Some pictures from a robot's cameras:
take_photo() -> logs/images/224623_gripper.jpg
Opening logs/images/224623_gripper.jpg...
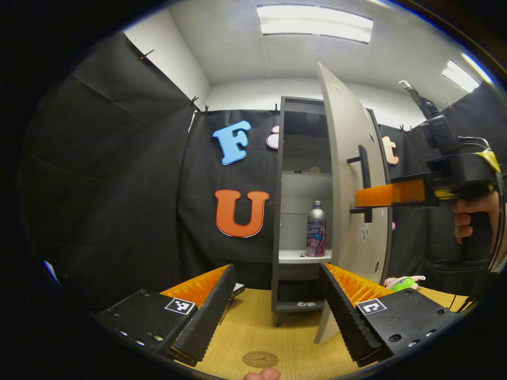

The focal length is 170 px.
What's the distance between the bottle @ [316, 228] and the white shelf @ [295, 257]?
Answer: 12.0 centimetres
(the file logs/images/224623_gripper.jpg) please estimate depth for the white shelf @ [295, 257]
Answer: 46.5 centimetres
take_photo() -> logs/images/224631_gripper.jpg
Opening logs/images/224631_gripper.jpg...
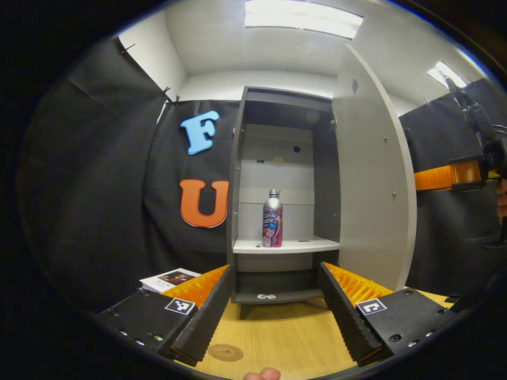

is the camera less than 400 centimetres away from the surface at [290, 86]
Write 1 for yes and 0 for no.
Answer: 1
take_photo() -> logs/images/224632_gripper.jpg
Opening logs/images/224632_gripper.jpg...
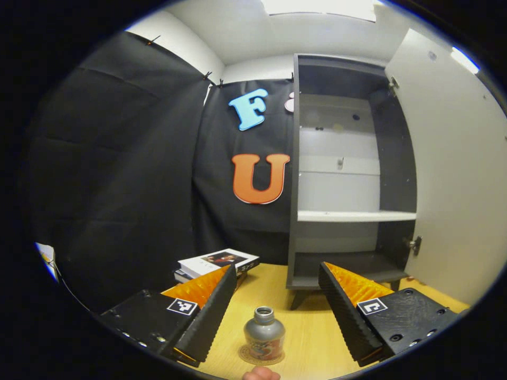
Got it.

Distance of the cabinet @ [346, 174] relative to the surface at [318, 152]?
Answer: 15.2 centimetres
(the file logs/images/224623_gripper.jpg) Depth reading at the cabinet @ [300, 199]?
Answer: 73.8 centimetres
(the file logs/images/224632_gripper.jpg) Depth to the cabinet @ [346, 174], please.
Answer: 59.0 centimetres
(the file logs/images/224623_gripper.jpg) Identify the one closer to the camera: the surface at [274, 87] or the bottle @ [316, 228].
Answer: The bottle @ [316, 228]
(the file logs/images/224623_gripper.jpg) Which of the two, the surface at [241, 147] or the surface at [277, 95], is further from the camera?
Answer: The surface at [277, 95]
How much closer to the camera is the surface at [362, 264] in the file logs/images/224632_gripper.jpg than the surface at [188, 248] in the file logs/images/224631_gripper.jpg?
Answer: 44.9 centimetres
